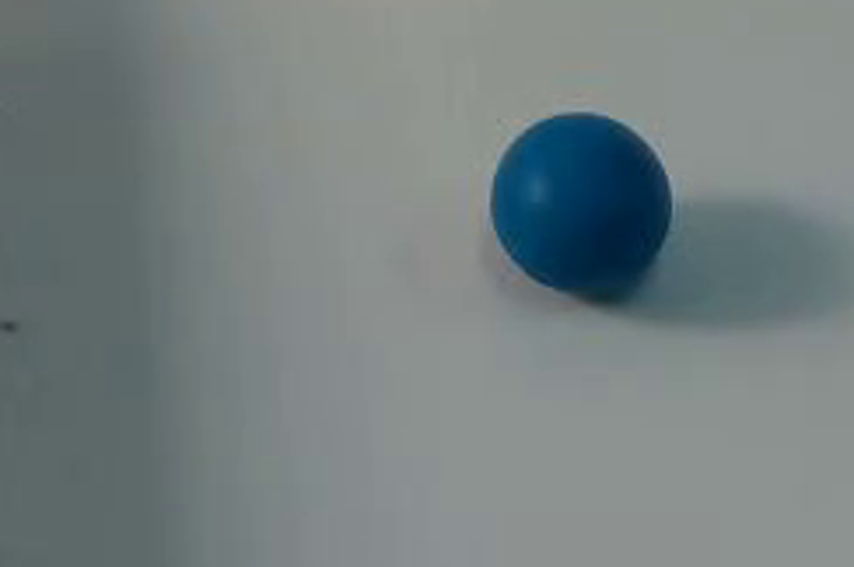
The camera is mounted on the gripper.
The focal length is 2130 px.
[INFO] breadth of the ball at 582,197: 1.7 inches
[INFO] range to the ball at 582,197: 19.5 inches
